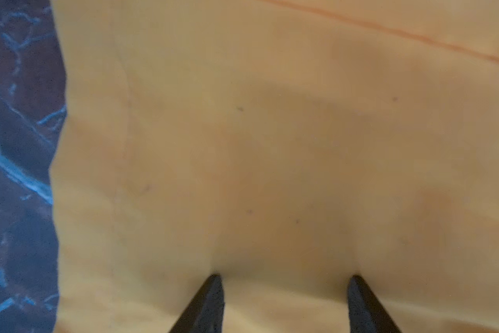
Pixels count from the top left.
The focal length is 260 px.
* **gap fingertips the orange cloth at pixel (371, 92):** 7.2 centimeters
